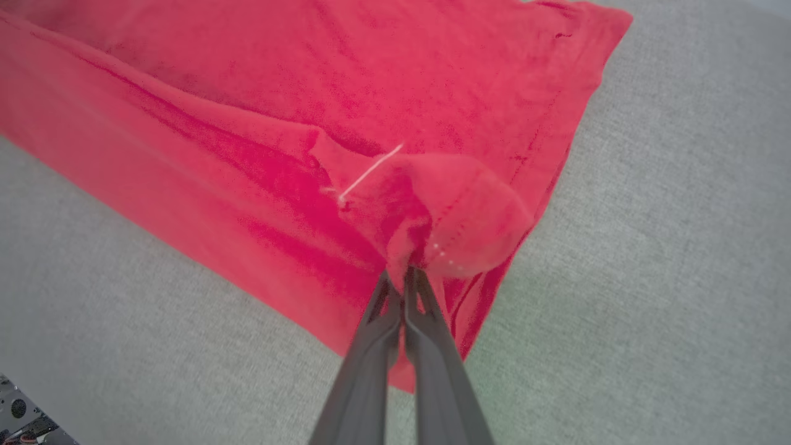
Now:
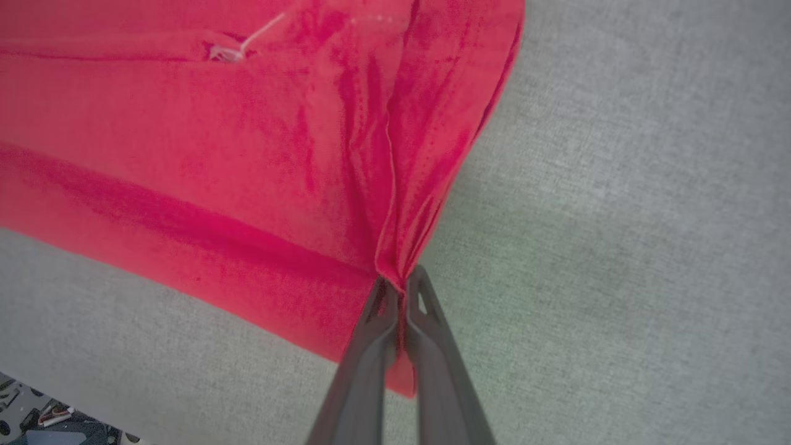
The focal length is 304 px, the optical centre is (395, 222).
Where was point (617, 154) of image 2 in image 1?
[636, 321]
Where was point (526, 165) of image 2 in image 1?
[564, 317]
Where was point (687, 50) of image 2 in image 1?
[693, 248]
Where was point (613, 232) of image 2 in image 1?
[630, 385]
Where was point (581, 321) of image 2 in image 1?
out of view
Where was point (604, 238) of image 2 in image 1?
[622, 390]
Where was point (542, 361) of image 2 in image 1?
out of view
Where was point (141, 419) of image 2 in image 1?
out of view
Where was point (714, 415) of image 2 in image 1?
out of view
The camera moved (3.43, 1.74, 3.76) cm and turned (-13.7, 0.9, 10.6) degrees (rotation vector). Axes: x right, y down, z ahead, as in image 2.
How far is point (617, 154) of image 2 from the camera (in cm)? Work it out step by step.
Same point in image 1: (636, 321)
Lens distortion: small
Without the rotation = (636, 321) rotated by (13.7, -0.9, -10.6) degrees = (628, 202)
Shift in y = 202 - 154 = 48 px
Pixels from centre = 202 - 222 = -20 px
Depth = (focal length * move down - pixels from centre * move ahead) / shift = (304 * 1.74 - (-20) * 3.76) / 48 = (528.96 - (-75.2)) / 48 = 604.16 / 48 = 12.6 cm
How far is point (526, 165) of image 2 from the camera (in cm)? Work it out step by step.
Same point in image 1: (564, 317)
Lens distortion: small
Without the rotation = (564, 317) rotated by (13.7, -0.9, -10.6) degrees = (560, 211)
Shift in y = 211 - 165 = 46 px
Pixels from centre = 211 - 222 = -11 px
Depth = (focal length * move down - pixels from centre * move ahead) / shift = (304 * 1.74 - (-11) * 3.76) / 46 = (528.96 - (-41.36)) / 46 = 570.32 / 46 = 12.4 cm
